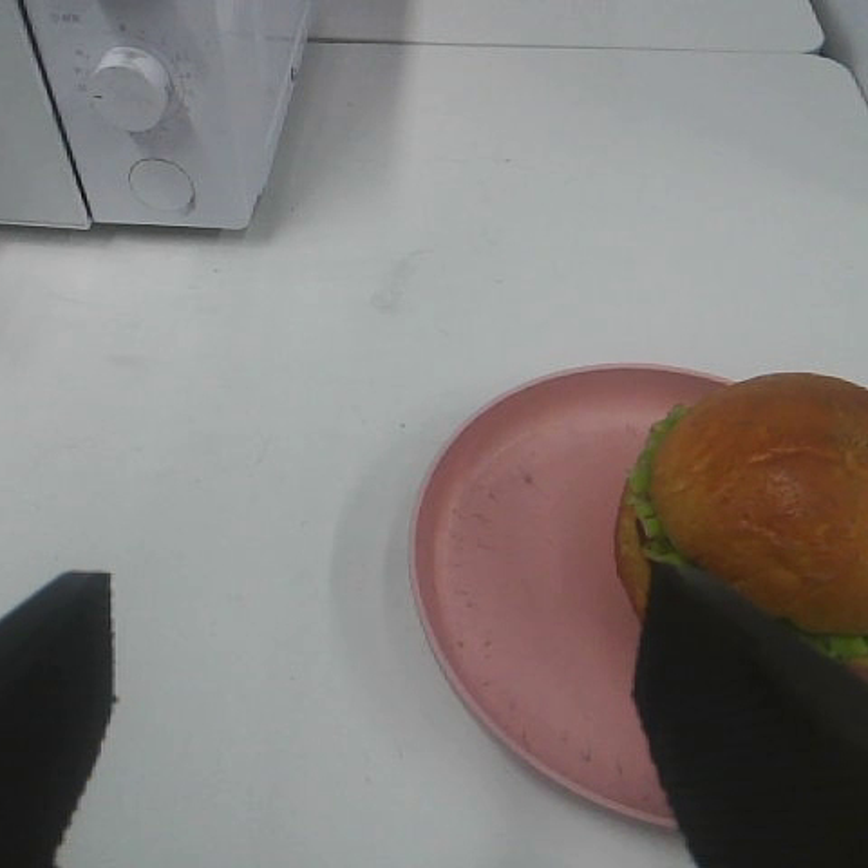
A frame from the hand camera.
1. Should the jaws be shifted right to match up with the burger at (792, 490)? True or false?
True
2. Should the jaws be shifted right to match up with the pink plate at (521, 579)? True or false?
True
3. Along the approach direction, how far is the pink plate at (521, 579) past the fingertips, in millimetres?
Roughly 235 mm.
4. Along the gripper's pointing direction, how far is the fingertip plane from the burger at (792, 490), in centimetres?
Approx. 17.3 cm.
